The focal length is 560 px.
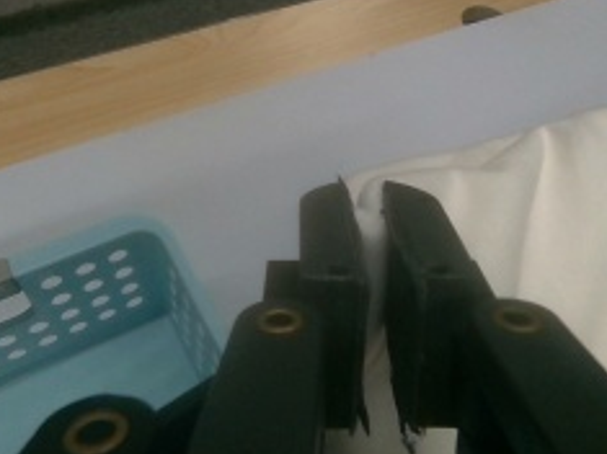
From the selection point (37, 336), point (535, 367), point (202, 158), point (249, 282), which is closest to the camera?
point (535, 367)

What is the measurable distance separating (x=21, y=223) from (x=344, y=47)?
11.41 inches

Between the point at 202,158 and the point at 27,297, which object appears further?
the point at 202,158

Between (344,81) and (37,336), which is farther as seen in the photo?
(344,81)

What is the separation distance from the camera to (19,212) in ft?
1.10

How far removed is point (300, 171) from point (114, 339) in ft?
0.52

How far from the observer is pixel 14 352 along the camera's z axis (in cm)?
27.0

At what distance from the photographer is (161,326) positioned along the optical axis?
0.31 metres

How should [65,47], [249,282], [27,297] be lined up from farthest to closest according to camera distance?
[65,47], [249,282], [27,297]

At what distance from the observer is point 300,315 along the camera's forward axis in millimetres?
74

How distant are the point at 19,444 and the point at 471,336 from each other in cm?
27.0

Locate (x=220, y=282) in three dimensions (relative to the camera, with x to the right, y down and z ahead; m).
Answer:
(-0.048, 0.032, 0.330)

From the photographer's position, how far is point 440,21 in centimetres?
50.7

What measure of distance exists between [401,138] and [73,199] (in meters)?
0.23

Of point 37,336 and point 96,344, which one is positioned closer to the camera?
point 37,336

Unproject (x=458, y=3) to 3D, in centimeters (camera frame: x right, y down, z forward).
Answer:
(14.9, -21.4, 52.4)

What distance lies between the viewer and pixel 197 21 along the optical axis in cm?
130.9

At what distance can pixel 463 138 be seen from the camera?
1.344ft

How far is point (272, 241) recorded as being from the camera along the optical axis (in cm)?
34.7

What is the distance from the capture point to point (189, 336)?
278 millimetres

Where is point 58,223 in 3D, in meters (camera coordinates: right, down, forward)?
(-0.147, -0.003, 0.336)

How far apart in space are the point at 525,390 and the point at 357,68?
0.40 metres

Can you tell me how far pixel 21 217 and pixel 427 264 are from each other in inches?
12.38
